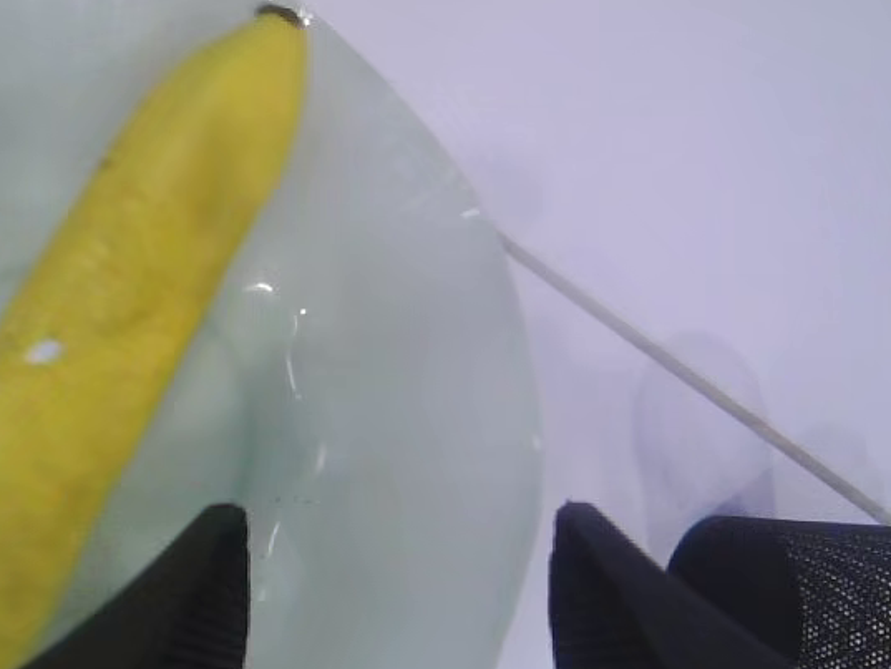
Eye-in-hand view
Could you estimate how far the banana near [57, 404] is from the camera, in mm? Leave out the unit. 161
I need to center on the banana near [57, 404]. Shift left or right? left
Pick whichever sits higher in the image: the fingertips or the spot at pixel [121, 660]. the fingertips
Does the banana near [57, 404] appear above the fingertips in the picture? yes
